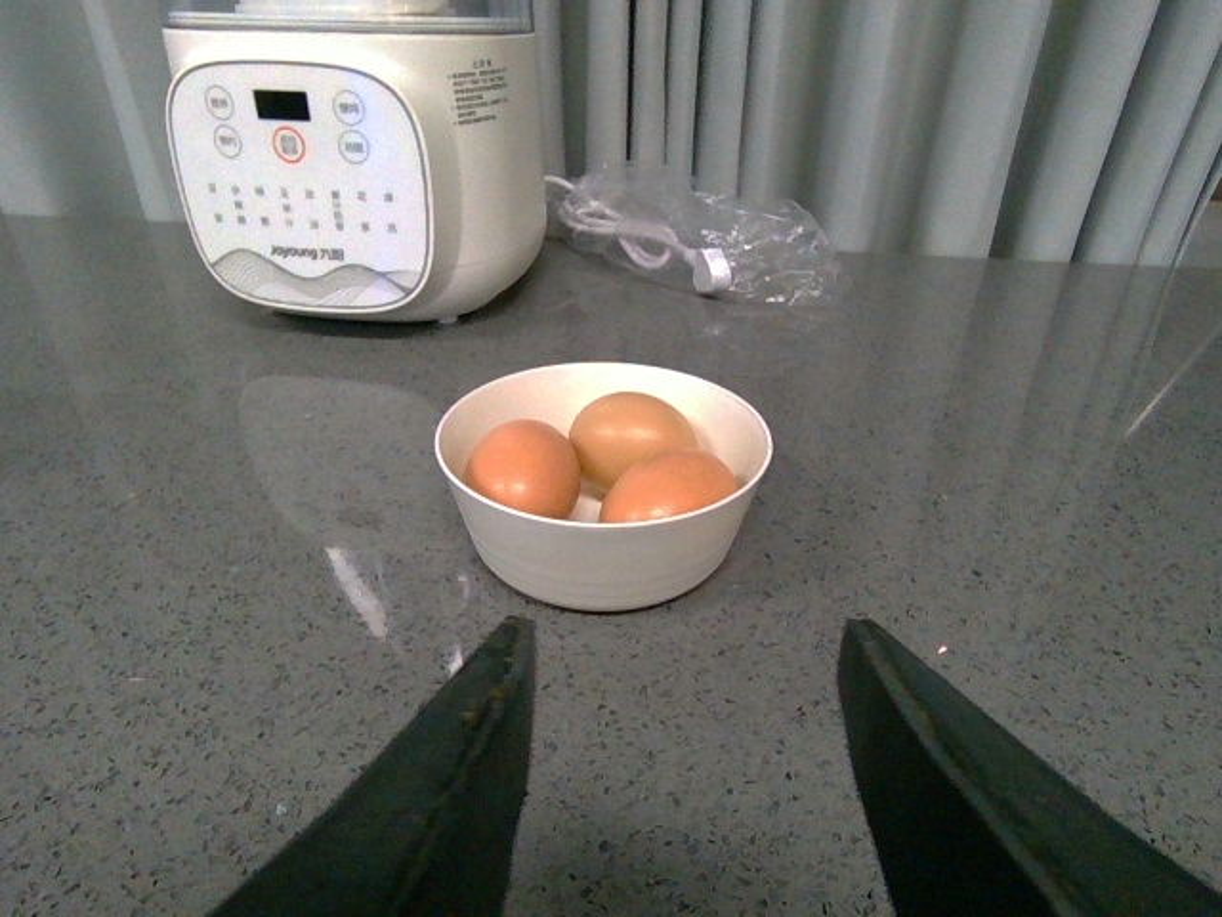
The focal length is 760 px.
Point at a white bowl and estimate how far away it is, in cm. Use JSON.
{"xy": [575, 562], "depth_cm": 23.4}
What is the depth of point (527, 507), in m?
0.260
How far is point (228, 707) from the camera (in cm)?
22.1
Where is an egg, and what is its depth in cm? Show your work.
Position in the image: (524, 467)
Endpoints: (477, 447), (579, 484)
Span in pixels = √((579 - 477)² + (484 - 447)²) = 109 px
True span ≈ 3.9 cm
Distance from the camera = focal length × true span / span in pixels = 760 × 3.9 / 109 = 27.2 cm
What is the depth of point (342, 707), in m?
0.221
